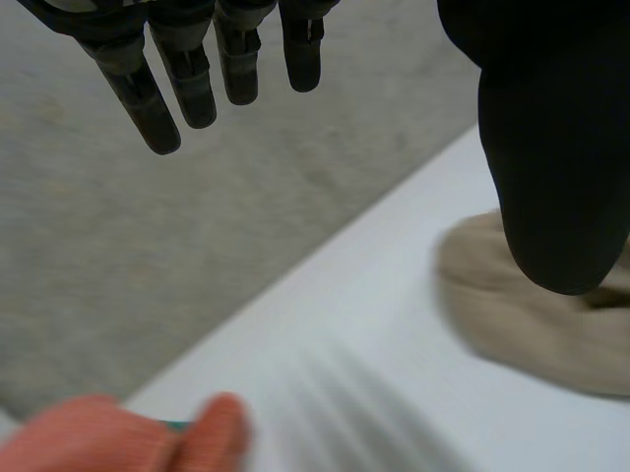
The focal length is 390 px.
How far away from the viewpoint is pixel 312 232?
715 millimetres

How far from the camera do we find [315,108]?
0.677m

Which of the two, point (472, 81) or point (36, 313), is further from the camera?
point (472, 81)

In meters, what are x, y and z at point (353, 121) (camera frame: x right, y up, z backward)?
(0.070, 0.217, -0.710)

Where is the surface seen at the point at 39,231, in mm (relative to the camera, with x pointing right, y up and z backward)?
(-396, 11, -549)

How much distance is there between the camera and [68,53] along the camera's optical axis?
520mm

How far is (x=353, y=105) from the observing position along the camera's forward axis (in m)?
0.705

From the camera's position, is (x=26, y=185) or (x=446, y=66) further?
(x=446, y=66)

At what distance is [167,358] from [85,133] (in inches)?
14.80

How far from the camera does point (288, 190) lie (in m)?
0.684

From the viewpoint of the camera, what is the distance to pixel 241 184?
649 millimetres

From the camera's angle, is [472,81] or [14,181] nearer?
[14,181]

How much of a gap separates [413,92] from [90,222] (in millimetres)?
613

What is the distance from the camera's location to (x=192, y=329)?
659 mm

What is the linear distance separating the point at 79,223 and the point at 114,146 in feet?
0.414

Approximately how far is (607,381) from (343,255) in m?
0.390

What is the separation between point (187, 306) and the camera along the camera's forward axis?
649 mm

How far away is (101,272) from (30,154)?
0.626ft

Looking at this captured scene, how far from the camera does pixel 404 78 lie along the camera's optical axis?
73.4 centimetres

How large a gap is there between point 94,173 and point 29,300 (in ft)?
0.685

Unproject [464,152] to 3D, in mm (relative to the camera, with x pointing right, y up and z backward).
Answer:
(279, 163, -726)
